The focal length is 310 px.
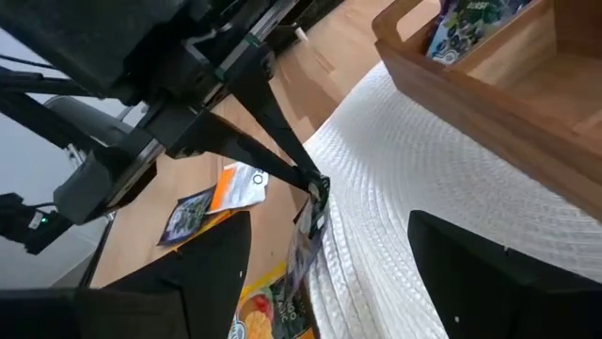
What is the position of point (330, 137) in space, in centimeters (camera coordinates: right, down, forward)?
(2.0, -3.0, 28.4)

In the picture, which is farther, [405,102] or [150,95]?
[405,102]

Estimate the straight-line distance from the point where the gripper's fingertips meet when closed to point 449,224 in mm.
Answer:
36

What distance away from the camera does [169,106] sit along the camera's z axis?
5.86 inches

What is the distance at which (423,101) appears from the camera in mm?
227

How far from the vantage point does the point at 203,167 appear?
0.408m

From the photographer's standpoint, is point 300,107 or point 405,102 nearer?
point 405,102

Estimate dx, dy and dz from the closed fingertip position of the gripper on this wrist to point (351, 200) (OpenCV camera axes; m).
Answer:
(0.021, 0.004, 0.114)

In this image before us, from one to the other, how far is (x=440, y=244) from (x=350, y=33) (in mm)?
366

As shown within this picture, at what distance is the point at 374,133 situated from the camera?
0.253 meters

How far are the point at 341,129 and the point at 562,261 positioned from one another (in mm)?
186

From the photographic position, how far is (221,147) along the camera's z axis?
0.539 feet

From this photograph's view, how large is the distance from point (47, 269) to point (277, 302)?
10.694ft

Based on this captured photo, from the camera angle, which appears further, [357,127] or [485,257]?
[357,127]

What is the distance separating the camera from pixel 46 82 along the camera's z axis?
46.2cm

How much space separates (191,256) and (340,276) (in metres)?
0.136

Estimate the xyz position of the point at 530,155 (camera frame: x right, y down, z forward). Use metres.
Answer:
(0.109, -0.007, 0.149)

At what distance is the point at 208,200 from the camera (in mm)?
339

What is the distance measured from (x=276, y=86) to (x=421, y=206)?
0.996 feet

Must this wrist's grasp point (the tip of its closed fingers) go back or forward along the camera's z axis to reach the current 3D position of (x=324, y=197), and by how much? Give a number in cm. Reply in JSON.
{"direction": "forward", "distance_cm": 8.5}

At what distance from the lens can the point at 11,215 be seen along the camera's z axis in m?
0.576

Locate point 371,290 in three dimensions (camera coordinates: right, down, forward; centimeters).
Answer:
(3.5, 6.8, 17.3)

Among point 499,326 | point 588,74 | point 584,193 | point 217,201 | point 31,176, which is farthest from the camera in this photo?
point 31,176

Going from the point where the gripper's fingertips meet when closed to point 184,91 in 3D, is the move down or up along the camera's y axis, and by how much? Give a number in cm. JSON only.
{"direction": "up", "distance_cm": 5.5}

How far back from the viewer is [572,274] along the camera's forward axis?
6.4 cm

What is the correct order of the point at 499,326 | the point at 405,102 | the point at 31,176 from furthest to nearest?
the point at 31,176
the point at 405,102
the point at 499,326

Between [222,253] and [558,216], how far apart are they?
0.506 feet
